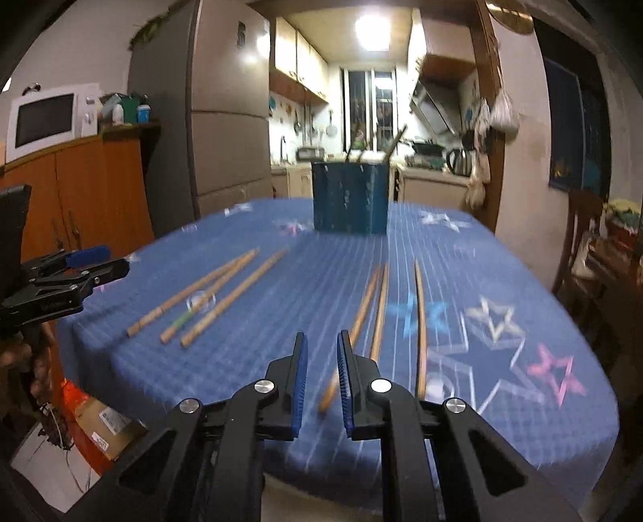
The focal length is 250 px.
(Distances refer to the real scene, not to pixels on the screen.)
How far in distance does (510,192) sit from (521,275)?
1156mm

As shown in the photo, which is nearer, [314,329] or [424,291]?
[314,329]

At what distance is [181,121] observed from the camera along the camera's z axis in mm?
723

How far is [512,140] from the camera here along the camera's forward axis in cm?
90.3

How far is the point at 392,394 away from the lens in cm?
7.1

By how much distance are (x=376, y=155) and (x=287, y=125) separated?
1291mm

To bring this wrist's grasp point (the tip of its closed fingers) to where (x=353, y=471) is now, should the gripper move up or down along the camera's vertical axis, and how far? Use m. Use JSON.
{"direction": "down", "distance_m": 0.074}

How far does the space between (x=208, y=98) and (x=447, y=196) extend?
147.0cm

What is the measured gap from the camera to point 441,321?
0.727ft

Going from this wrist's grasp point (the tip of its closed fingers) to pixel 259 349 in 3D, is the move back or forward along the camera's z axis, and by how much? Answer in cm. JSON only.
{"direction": "forward", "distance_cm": 7.0}

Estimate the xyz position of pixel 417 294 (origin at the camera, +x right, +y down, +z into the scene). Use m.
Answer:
(0.111, 0.024, 0.268)

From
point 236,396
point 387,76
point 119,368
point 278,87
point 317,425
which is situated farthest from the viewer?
point 387,76

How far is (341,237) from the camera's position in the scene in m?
0.450

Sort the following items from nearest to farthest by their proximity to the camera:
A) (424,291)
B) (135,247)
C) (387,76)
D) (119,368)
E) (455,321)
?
(119,368)
(455,321)
(424,291)
(135,247)
(387,76)

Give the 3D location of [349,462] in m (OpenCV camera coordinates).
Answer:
(0.016, 0.108, 0.110)

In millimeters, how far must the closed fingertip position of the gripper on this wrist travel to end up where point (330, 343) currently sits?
80

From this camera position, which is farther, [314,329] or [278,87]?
[278,87]

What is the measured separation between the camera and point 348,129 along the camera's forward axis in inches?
122.50

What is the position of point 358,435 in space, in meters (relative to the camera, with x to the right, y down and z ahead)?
(0.012, 0.050, 0.064)

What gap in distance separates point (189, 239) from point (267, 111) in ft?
3.383

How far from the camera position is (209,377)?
0.550 feet

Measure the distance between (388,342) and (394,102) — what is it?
12.159 ft

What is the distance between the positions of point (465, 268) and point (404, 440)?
0.340 m

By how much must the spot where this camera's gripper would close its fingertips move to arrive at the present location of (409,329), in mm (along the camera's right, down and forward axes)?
(82, 15, 87)

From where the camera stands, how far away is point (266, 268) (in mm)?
336

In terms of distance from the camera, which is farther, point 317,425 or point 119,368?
point 119,368

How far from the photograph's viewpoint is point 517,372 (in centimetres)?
14.8
